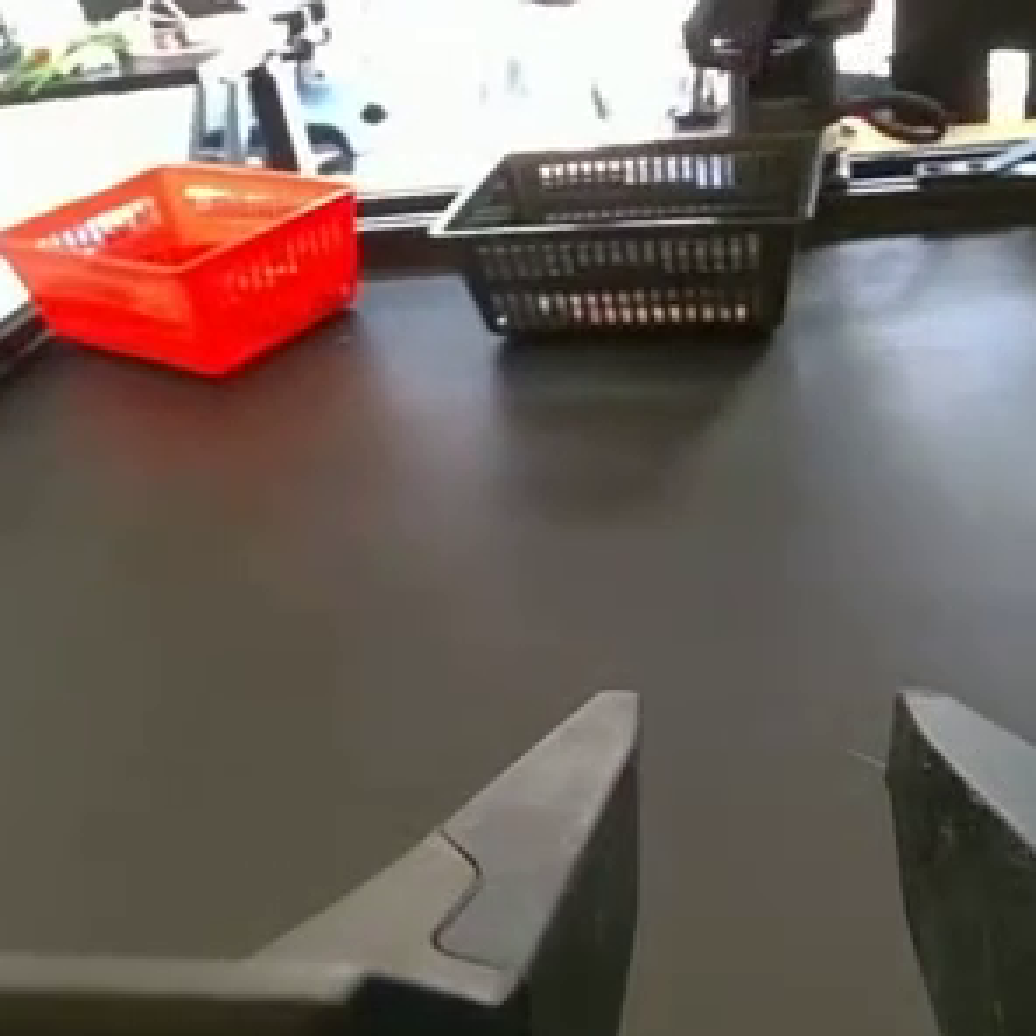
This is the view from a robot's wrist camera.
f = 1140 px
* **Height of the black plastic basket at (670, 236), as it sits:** 5.0 centimeters.
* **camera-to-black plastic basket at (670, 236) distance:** 44.4 centimeters.
